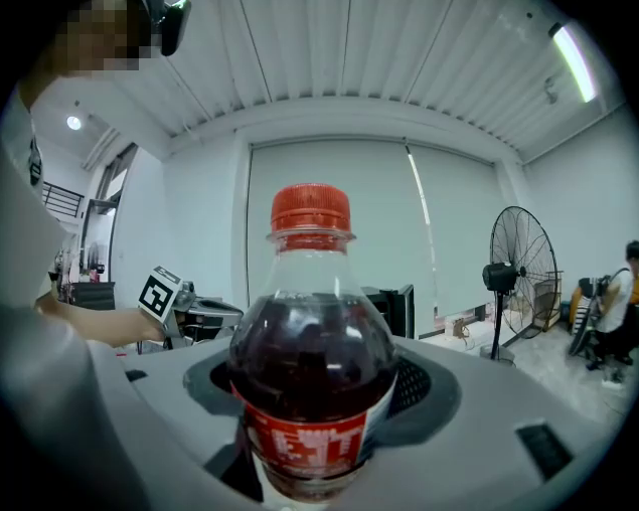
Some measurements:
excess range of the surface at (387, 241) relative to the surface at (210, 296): 21 cm
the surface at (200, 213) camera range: 107 cm
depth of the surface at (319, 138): 129 cm
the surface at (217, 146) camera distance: 114 cm
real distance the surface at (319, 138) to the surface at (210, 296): 172 cm
